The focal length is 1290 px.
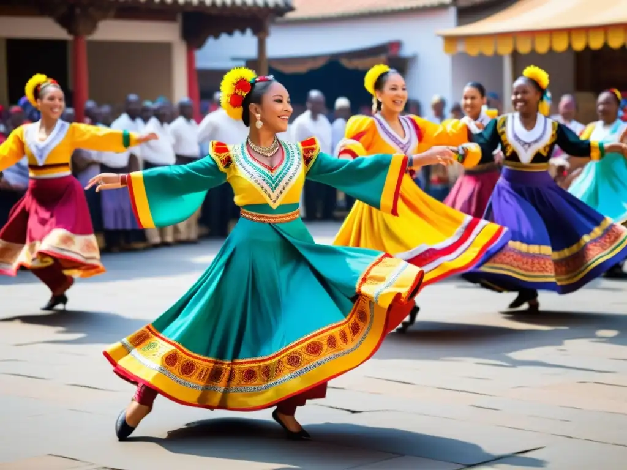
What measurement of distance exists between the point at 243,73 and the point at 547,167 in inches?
147

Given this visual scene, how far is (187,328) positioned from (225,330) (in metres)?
0.16

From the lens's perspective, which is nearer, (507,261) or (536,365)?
(536,365)

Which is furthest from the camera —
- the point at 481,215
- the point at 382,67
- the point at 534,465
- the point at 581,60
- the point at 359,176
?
the point at 581,60

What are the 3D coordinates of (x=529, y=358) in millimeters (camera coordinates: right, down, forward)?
(1189, 681, 7078)

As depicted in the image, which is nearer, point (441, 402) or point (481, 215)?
point (441, 402)

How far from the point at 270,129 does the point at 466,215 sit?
9.06 ft

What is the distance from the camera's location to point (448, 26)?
2177cm

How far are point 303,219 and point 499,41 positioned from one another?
11.6 feet

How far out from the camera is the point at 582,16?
15.7 metres

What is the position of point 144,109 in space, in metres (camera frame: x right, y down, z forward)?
(-1.90, -1.41, 14.48)

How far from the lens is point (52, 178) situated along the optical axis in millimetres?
9203

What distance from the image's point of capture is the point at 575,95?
2020 centimetres

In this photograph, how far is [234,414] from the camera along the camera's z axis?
5.79 m

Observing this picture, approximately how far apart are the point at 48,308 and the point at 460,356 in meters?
3.59

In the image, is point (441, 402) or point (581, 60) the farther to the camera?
point (581, 60)

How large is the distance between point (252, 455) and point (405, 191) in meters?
3.30

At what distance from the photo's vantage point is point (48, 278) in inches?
370

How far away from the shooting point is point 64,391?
633cm

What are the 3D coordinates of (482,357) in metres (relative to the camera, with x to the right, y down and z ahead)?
(0.94, 0.68, 7.16)

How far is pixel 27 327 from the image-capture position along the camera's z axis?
869 centimetres

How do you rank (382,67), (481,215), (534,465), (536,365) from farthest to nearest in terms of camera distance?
(481,215) → (382,67) → (536,365) → (534,465)

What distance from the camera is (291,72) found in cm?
2484
